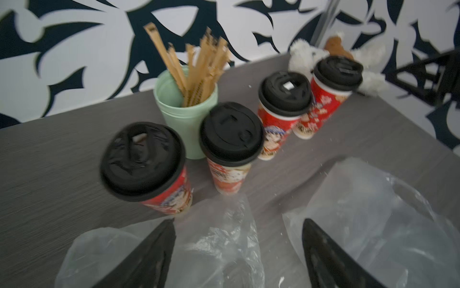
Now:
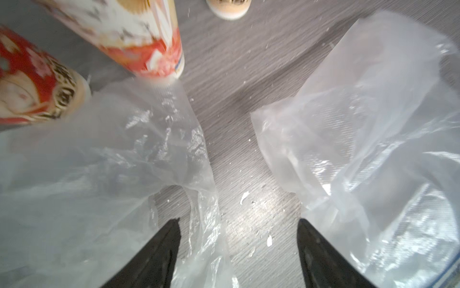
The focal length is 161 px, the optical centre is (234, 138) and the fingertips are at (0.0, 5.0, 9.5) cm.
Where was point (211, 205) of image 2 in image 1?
[260, 279]
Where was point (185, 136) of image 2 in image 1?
[246, 226]
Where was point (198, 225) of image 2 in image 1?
out of view
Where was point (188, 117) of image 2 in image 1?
[249, 215]
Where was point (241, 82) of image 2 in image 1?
[273, 194]
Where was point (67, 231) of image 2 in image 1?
out of view
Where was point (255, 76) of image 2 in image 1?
[282, 191]
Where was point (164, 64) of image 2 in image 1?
[238, 187]
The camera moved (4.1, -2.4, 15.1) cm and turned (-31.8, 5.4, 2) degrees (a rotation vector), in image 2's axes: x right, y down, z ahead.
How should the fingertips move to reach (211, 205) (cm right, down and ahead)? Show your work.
Same point in image 1: (260, 279)
Lens distortion: small, but non-square pixels can throw off triangulation
Depth ≈ 18.5 cm
Right of the camera ≈ -2.6 cm
Down from the camera ≈ 7.1 cm
Offset = (right, down, depth) - fingertips = (-2.6, 7.1, 18.5) - (0.0, 5.0, 9.5) = (-2.6, 2.1, 9.0) cm
Between the fingers? no
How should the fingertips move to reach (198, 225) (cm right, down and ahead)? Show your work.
Same point in image 1: out of view, so can't triangulate
Depth ≈ 18.2 cm
Right of the camera ≈ -4.1 cm
Down from the camera ≈ 9.2 cm
Offset = (right, down, depth) - fingertips = (-4.1, 9.2, 18.2) - (0.0, 5.0, 9.5) = (-4.1, 4.2, 8.7) cm
Between the fingers? no
